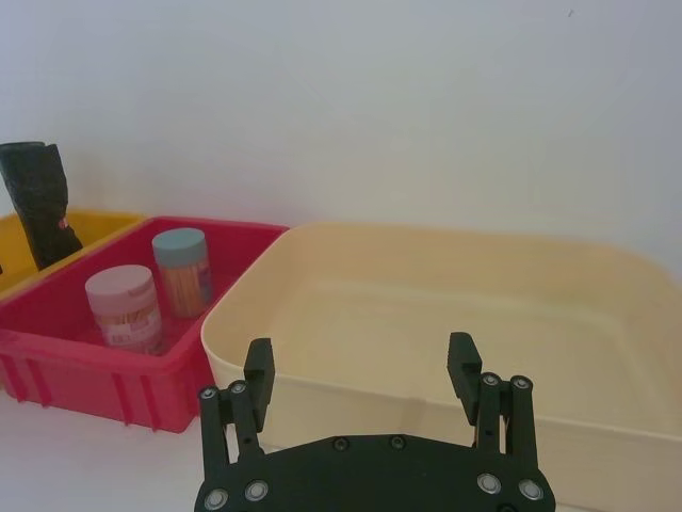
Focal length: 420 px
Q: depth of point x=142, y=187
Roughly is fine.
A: Approximately 51 cm
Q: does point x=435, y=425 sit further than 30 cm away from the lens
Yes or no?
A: No
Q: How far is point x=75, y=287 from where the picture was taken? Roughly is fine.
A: Approximately 39 cm
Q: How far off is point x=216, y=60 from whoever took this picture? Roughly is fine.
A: Approximately 43 cm
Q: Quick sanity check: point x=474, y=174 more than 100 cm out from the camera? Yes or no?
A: No
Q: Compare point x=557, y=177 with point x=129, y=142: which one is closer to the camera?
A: Point x=557, y=177
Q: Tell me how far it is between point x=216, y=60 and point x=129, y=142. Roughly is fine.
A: Approximately 15 cm
